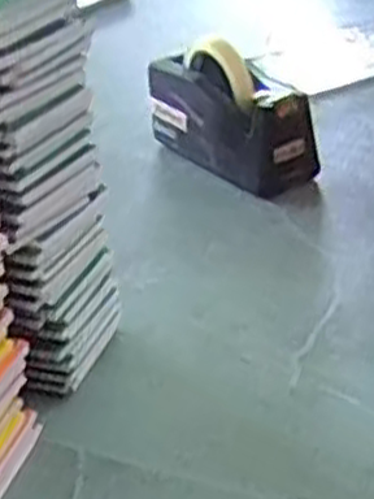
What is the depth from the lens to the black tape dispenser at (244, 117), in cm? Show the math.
Edge pixels: (150, 62), (315, 175)
Real span across the view ≈ 20.0 cm
Apparent span = √((315 − 150)² + (175 − 62)²) = 200 px
Focal length ≈ 930 px
Depth = focal length × real span ÷ apparent span = 930 × 20.0 ÷ 200 = 93.0 cm
